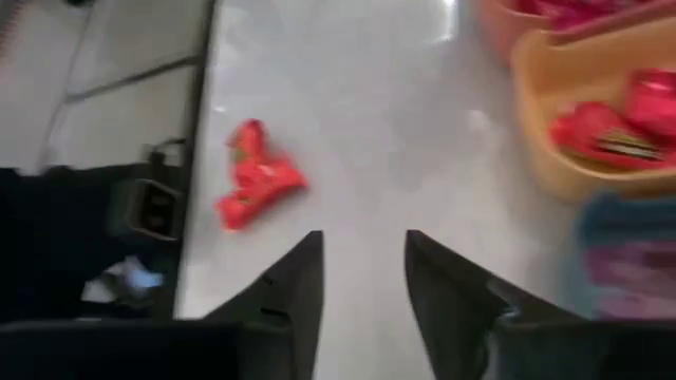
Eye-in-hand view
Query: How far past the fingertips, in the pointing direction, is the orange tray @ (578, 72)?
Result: About 14.5 centimeters
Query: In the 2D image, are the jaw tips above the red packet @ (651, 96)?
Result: No
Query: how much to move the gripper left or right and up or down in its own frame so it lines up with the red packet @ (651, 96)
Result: Right: 16.0 centimeters, then up: 3.8 centimeters
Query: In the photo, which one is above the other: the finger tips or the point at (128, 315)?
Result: The finger tips
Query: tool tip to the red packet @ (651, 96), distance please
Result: About 19.0 centimeters
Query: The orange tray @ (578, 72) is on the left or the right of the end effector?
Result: Right
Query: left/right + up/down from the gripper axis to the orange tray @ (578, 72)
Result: Right: 15.0 centimeters, then up: 4.9 centimeters
